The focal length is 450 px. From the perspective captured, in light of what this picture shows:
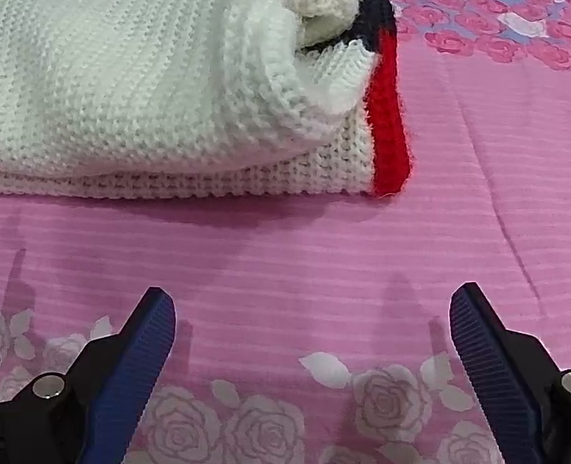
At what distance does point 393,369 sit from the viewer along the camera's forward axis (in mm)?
135

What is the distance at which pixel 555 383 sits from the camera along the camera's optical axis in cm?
7.4

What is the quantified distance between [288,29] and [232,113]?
33 mm

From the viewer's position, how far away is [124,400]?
8.8 cm

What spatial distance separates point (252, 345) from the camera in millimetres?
144

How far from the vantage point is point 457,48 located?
0.245m

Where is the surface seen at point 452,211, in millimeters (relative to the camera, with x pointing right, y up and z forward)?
(65, 7, 168)

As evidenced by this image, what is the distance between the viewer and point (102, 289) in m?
0.171

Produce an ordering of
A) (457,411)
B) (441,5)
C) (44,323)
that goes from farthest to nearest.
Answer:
1. (441,5)
2. (44,323)
3. (457,411)

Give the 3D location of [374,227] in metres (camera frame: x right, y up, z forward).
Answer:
(0.033, 0.002, 0.167)

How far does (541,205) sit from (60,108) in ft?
0.664

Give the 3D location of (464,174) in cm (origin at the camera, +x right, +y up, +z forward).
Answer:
(7.5, 2.3, 17.8)

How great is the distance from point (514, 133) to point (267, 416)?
166 mm

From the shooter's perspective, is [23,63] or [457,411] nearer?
[457,411]

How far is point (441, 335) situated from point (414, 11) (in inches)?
9.50

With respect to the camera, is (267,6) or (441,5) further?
(441,5)

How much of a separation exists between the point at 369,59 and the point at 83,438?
0.151m

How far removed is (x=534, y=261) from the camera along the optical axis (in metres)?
0.151

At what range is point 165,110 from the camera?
15.0 centimetres

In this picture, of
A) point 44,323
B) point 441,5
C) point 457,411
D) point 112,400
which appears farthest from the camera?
point 441,5

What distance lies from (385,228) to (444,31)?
0.174m

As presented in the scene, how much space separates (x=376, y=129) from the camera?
0.530ft

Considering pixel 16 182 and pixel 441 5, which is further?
pixel 441 5
